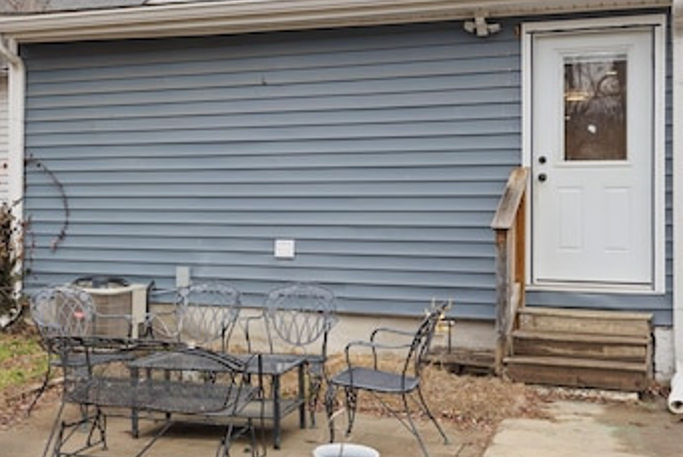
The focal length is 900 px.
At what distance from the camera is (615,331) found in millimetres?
6671

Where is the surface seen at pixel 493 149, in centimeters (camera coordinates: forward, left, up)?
(712, -117, 62)

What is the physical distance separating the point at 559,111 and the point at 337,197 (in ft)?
6.14

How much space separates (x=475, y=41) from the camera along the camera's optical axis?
710 centimetres

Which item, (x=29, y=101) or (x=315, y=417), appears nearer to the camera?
(x=315, y=417)

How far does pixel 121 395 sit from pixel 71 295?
7.49 feet

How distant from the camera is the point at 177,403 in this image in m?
4.41

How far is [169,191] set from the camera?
26.2 ft

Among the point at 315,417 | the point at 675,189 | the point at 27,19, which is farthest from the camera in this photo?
the point at 27,19

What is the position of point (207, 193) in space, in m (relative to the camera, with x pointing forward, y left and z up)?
(7.89, 1.18, 0.31)

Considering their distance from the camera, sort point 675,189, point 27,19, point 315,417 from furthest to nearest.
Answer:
point 27,19, point 675,189, point 315,417

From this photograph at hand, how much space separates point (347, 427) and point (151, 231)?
342cm

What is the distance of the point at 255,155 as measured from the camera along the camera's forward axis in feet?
25.4

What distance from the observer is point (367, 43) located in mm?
7343

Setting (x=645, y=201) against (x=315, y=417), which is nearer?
(x=315, y=417)

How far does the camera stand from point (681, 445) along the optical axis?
5.22 m

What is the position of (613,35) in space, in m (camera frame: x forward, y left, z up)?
(6.87, -2.02, 1.45)

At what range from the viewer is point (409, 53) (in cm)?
725

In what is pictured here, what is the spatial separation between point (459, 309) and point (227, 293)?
1.92 m

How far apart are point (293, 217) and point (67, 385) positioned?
2.91 m

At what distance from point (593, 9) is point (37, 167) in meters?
5.12

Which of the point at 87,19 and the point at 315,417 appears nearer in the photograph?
the point at 315,417

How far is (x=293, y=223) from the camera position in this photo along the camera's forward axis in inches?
301
